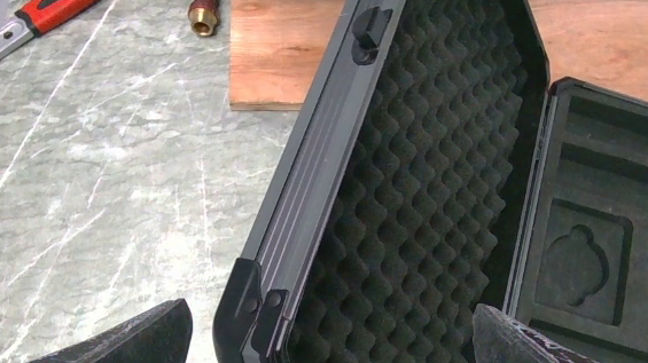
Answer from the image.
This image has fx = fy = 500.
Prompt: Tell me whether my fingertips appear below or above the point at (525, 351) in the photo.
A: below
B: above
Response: B

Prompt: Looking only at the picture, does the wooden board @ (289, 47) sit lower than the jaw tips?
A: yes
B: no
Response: B

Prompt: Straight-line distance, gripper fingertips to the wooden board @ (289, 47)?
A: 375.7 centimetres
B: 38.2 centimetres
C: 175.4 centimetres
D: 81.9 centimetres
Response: B

